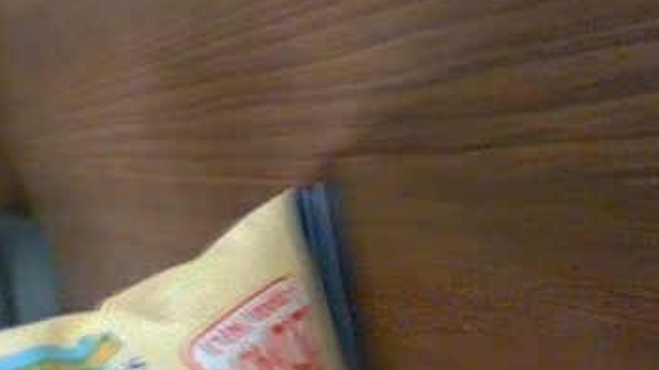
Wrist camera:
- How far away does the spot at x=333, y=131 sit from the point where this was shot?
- 15.8 cm
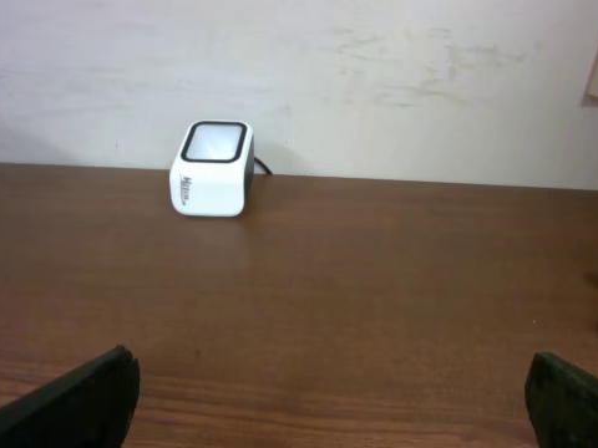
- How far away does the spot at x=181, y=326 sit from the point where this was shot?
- 35.1 cm
